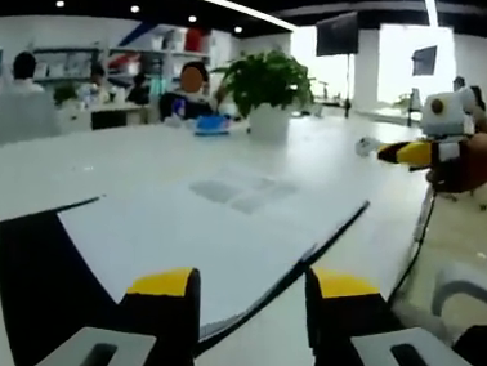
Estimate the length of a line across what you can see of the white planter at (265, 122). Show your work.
True span ≈ 13.4 cm
Opposite edges: (249, 120), (287, 126)
Span in pixels = sqrt((287 - 249)^2 + (126 - 120)^2) = 38 px
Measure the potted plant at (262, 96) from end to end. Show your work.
True span ≈ 25.4 cm
Opposite edges: (239, 110), (307, 73)
Span in pixels = sqrt((307 - 239)^2 + (110 - 73)^2) = 77 px
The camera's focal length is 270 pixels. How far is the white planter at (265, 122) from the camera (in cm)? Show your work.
Depth = focal length * true span / span in pixels = 270 * 13.4 / 38 = 95.2 cm
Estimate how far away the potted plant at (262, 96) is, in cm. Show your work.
Depth = focal length * true span / span in pixels = 270 * 25.4 / 77 = 89.1 cm
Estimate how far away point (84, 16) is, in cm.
408.1
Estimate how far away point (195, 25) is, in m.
5.909
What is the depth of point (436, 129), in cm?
31.8
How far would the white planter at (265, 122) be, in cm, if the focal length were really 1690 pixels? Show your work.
Depth = focal length * true span / span in pixels = 1690 * 13.4 / 38 = 595.9 cm
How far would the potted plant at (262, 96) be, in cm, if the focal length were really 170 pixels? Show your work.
Depth = focal length * true span / span in pixels = 170 * 25.4 / 77 = 56.1 cm
